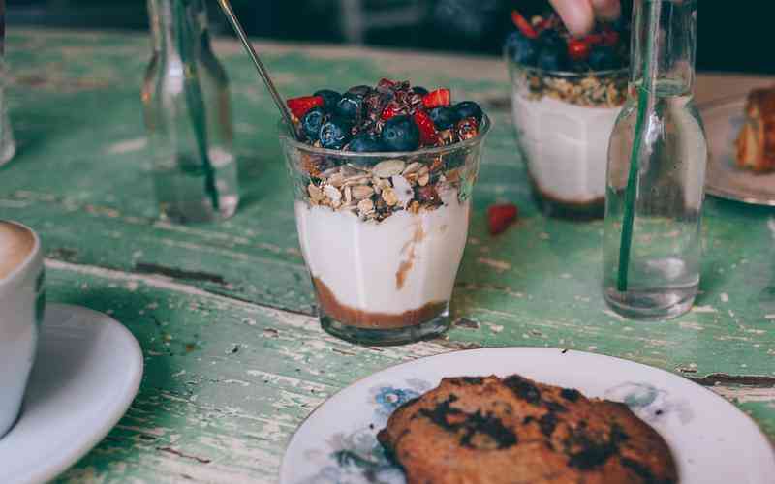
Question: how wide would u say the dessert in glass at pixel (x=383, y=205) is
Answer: ~7.5 cm.

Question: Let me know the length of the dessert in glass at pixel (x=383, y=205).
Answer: ~11.4 cm.

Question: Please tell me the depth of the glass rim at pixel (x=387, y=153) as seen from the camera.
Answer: ~56.5 cm.

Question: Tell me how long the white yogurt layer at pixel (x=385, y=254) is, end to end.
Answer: ~6.9 cm.

